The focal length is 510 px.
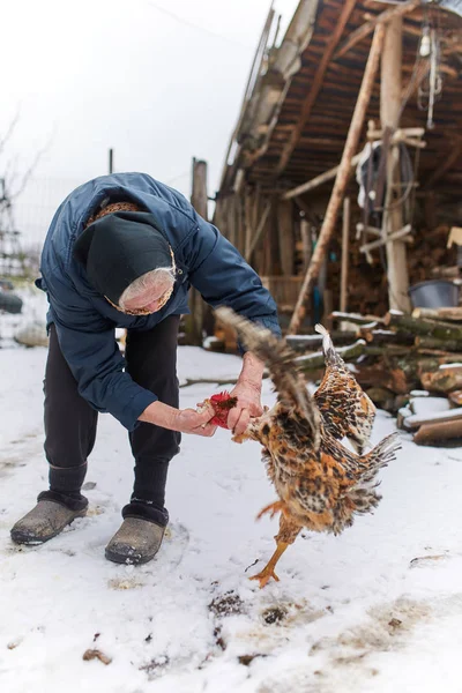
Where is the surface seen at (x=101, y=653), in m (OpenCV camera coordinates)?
(-0.38, 0.90, 1.48)

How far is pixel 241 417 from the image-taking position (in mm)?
1809

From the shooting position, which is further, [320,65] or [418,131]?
[320,65]

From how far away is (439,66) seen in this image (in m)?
6.02

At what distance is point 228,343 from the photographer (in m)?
7.78

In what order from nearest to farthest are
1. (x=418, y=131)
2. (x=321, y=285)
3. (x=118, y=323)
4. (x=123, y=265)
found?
(x=123, y=265) < (x=118, y=323) < (x=418, y=131) < (x=321, y=285)

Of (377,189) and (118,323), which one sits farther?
(377,189)

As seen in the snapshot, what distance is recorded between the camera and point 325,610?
5.55ft

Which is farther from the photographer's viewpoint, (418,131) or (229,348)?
(229,348)

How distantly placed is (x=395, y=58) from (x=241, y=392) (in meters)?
5.74

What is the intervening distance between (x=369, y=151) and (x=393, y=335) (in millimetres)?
2665

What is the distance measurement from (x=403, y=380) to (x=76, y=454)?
8.83 feet

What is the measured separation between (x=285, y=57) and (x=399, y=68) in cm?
165

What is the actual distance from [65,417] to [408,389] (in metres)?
2.77

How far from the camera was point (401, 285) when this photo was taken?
587 centimetres

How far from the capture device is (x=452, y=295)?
539cm

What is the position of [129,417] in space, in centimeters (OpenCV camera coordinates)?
(-37, 26, 186)

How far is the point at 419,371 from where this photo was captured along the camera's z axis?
12.8 ft

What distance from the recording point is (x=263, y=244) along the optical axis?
371 inches

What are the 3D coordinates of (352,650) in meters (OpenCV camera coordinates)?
(0.35, 0.88, 1.46)

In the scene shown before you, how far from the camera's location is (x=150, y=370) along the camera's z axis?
219 cm

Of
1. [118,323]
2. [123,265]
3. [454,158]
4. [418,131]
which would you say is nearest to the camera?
[123,265]

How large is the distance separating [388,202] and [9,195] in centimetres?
603
